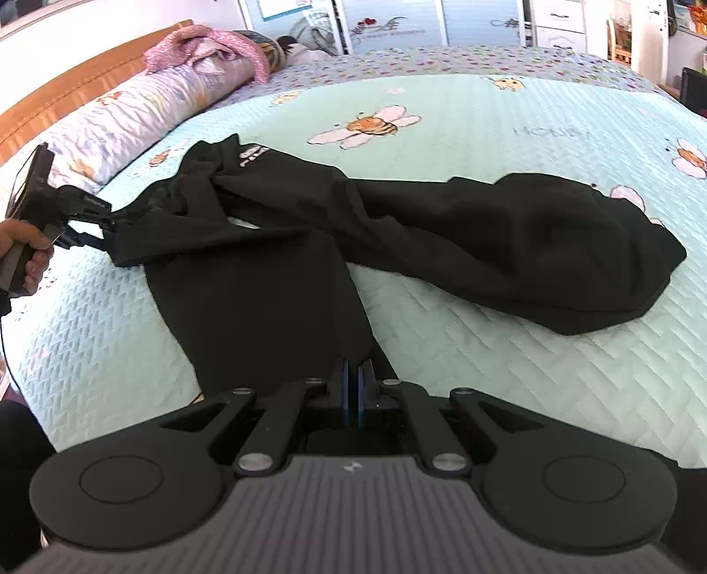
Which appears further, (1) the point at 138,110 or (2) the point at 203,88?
(2) the point at 203,88

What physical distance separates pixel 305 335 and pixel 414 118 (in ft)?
1.380

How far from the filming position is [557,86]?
0.520 metres

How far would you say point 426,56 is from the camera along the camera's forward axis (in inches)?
36.24

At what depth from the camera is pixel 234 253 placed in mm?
265

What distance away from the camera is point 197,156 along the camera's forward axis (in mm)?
481

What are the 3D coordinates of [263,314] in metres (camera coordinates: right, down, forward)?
(-0.062, 0.018, 0.214)

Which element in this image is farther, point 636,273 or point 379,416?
point 636,273

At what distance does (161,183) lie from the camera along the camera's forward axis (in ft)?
1.456

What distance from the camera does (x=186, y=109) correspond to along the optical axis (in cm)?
91.7

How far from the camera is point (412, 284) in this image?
0.752 feet

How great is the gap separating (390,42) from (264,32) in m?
0.978

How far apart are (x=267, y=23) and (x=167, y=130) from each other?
1757 mm

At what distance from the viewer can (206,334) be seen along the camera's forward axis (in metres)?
0.222

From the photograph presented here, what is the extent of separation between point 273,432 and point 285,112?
2.401 ft

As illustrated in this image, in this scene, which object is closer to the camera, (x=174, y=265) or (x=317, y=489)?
(x=317, y=489)

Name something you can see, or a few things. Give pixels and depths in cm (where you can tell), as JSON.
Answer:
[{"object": "orange headboard", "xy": [80, 75]}, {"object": "garment", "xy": [486, 247], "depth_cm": 18.6}]

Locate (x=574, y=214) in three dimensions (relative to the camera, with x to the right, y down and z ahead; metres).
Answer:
(0.142, -0.048, 0.177)
